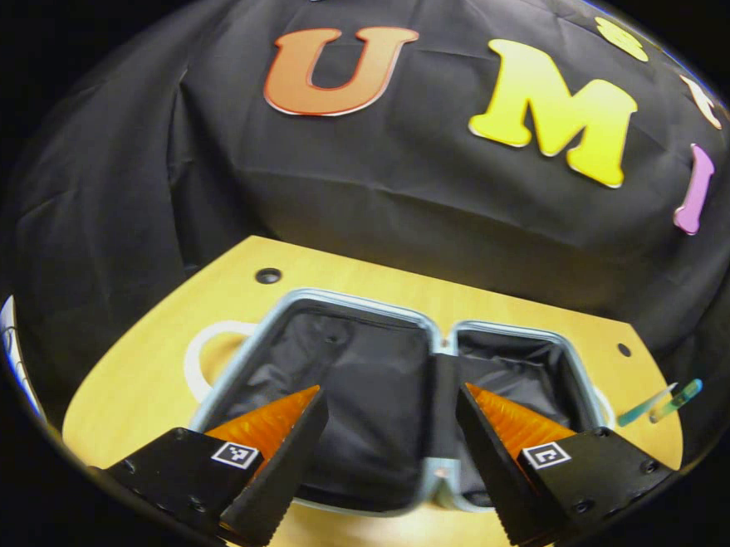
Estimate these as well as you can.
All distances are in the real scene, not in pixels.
how far away is the spot at (243, 399) from the spot at (379, 432)
0.138m
Estimate the camera's range to the spot at (368, 267).
0.522m
Can you estimate how far the spot at (272, 431) is from the spot at (551, 438)?
0.114m
I'd like the distance from the camera to the spot at (272, 431).
0.088m
